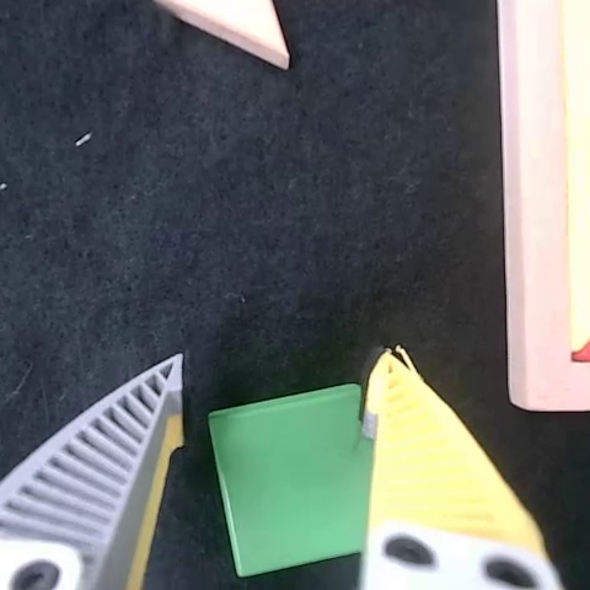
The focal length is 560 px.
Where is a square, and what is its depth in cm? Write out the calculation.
Position in the image: (289, 491)
Edges: (281, 397), (315, 562)
Span in pixels = √((315 − 281)² + (562 − 397)²) = 168 px
True span ≈ 3.5 cm
Depth = focal length × true span / span in pixels = 560 × 3.5 / 168 = 11.7 cm
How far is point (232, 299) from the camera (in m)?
0.130
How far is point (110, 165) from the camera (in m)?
0.131
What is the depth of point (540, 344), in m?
0.122
